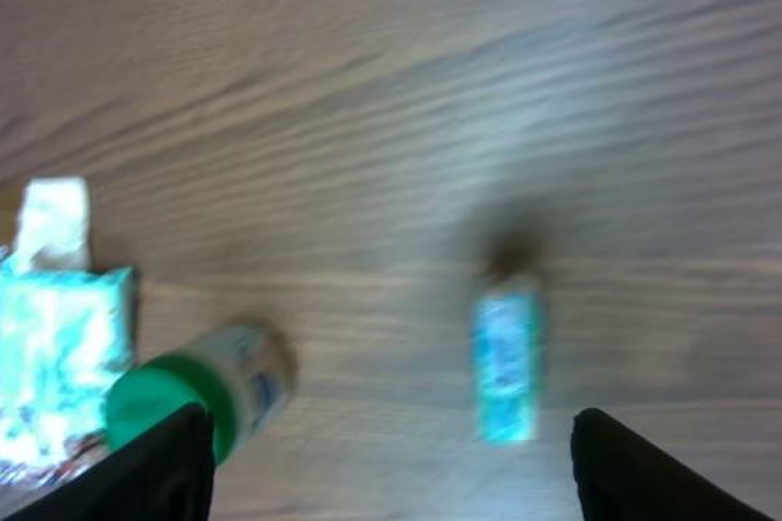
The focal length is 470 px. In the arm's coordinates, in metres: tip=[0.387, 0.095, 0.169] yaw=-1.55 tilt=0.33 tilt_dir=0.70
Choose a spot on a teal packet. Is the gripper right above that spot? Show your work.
Teal packet: pixel (506, 335)
Spot straight below the gripper: (475, 268)
Offset right in the image ≈ 0.019 m
Offset up in the image ≈ -0.018 m
Image right, in the arm's axes = (cos(yaw), sin(yaw)) = (cos(-1.55), sin(-1.55)) = (0.021, -1.000)
Image up, in the arm's axes = (-sin(yaw), cos(yaw)) = (1.000, 0.021)
Move = offset right × image right + offset up × image up = 0.019 × (0.021, -1.000) + (-0.018) × (1.000, 0.021) = (-0.018, -0.019) m
Goal = tip + move = (0.387, 0.095) + (-0.018, -0.019) = (0.369, 0.076) m
Distance to move = √((-0.018)² + (-0.019)²) = 0.026 m
Lined up (within 0.02 m)? 0.026 ≥ 0.02, so no
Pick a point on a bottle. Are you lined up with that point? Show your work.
Bottle: pixel (226, 374)
Spot straight below the gripper: (475, 268)
Offset right in the image ≈ -0.122 m
Offset up in the image ≈ -0.050 m
Image right, in the arm's axes = (cos(yaw), sin(yaw)) = (cos(-1.55), sin(-1.55)) = (0.021, -1.000)
Image up, in the arm's axes = (-sin(yaw), cos(yaw)) = (1.000, 0.021)
Move = offset right × image right + offset up × image up = -0.122 × (0.021, -1.000) + (-0.050) × (1.000, 0.021) = (-0.053, 0.121) m
Goal = tip + move = (0.387, 0.095) + (-0.053, 0.121) = (0.334, 0.216) m
Distance to move = √((-0.053)² + 0.121²) = 0.132 m
Lined up (within 0.02 m)? 0.132 ≥ 0.02, so no
